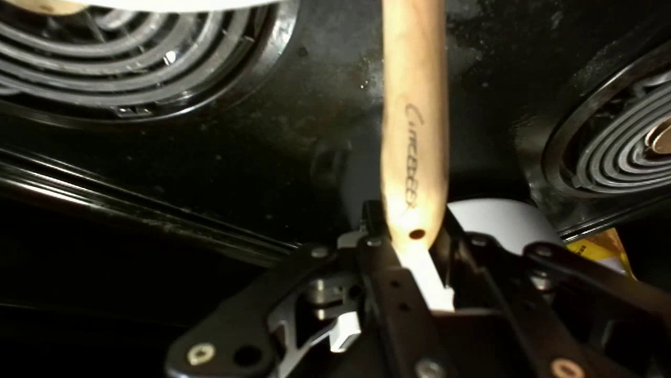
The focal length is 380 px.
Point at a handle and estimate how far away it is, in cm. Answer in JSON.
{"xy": [415, 119], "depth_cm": 13.5}
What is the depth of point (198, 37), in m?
0.203
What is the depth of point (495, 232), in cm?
34.7
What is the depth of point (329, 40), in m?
0.229
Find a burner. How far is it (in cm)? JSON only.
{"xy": [103, 63], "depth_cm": 20.8}
